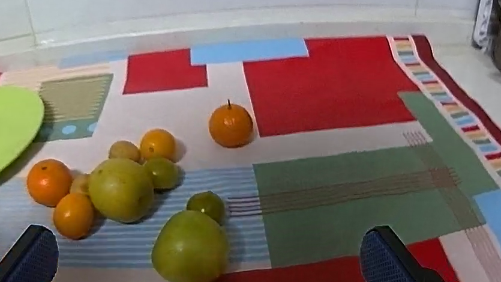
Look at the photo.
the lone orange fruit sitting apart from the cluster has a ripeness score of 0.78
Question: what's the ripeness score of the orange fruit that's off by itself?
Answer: 0.78

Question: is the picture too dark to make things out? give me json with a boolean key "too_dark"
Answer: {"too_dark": false}

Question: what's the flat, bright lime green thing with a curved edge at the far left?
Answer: looks like a plate

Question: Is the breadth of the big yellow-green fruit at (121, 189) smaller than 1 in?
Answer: nope

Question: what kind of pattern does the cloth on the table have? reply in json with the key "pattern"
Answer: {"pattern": "colorful patchwork blocks with stripes"}

